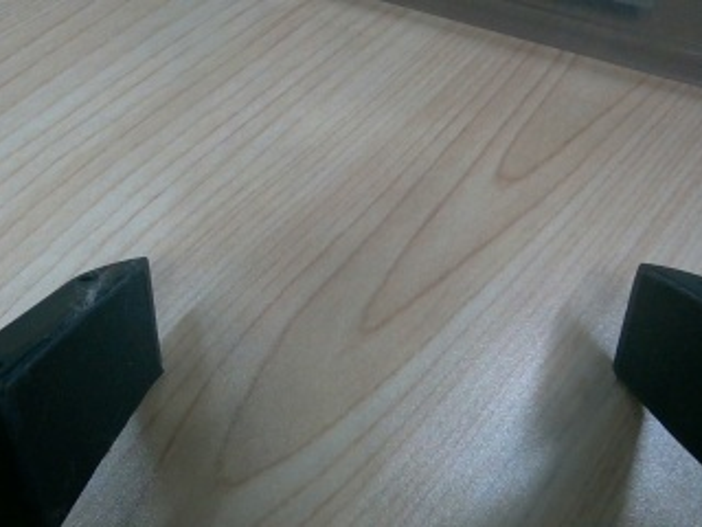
depth of point (499, 227) (cm)	11.1
range to point (652, 45) (cm)	13.7
real distance point (652, 45) to point (499, 227) (cm)	8.0
farther item, point (582, 84) vs point (242, 435)	point (582, 84)
farther of point (689, 473) and point (492, 150)	point (492, 150)
point (567, 36) range from camera (cm)	13.8
